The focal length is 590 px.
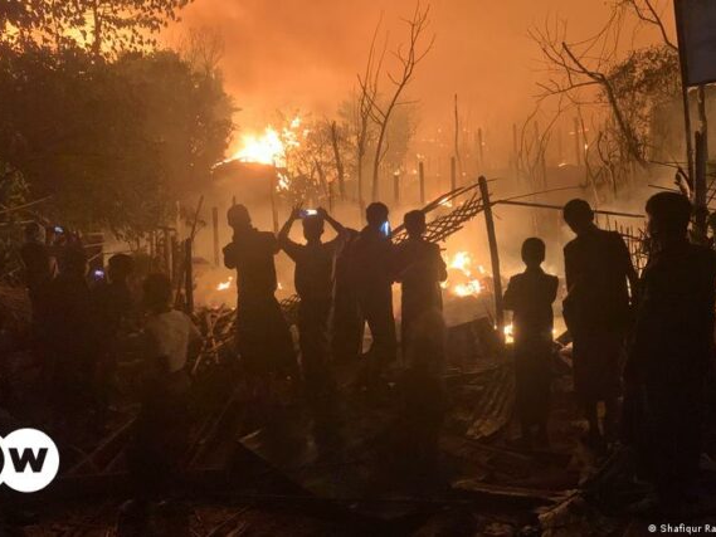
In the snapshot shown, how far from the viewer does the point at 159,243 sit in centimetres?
1823

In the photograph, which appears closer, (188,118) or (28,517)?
(28,517)

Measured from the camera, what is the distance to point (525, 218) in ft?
126

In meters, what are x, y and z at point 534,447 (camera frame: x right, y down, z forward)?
(1.66, 1.68, 5.42)

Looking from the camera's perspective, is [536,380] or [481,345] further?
[481,345]

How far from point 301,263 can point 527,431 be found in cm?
311

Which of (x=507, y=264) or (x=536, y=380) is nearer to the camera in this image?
(x=536, y=380)

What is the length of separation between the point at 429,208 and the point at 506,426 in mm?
4445

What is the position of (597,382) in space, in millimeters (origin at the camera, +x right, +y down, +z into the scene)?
(2075, 994, 4948)

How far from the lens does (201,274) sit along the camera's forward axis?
1086 inches

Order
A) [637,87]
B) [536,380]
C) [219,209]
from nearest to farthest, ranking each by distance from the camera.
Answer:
[536,380] → [637,87] → [219,209]

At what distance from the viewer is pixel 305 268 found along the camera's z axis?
22.5 feet

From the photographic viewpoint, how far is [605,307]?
15.7 feet

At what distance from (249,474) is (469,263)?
24.4 meters

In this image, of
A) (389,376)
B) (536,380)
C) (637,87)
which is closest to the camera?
(536,380)

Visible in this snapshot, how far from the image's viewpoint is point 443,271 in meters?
6.62

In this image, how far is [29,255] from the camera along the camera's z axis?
7422 millimetres

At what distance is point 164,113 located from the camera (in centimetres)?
3282

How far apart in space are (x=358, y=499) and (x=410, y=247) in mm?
2788

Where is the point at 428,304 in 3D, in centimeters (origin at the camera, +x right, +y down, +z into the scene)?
(78, 40, 639)

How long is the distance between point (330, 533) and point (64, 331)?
180 inches

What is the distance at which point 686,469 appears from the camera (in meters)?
3.52

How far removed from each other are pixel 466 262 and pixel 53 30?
19388 millimetres
